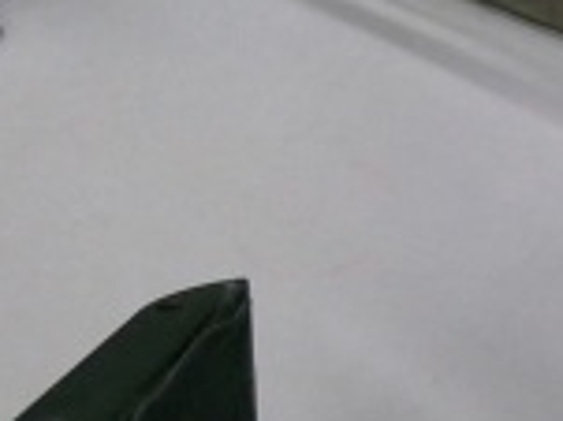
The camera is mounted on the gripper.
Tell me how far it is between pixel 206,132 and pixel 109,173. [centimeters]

It comes to 2.7 cm.

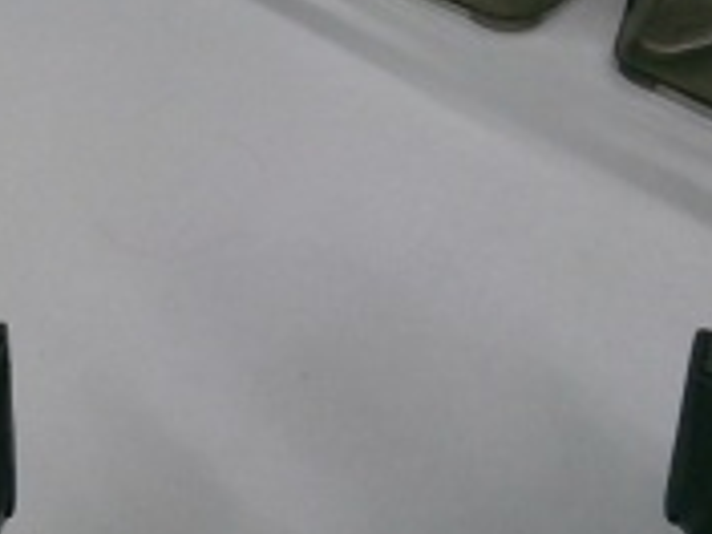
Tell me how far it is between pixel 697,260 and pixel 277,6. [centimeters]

It comes to 12.6 cm.

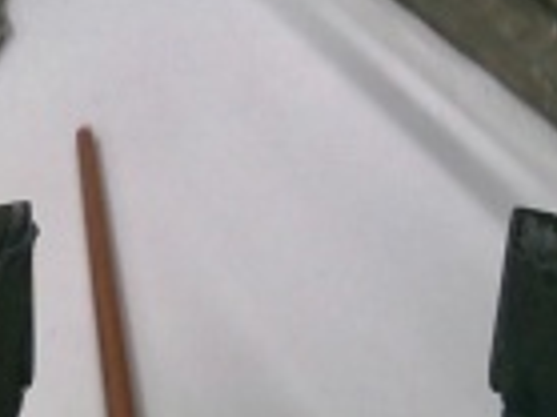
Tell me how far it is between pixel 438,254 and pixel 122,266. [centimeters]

It comes to 7.2 cm.

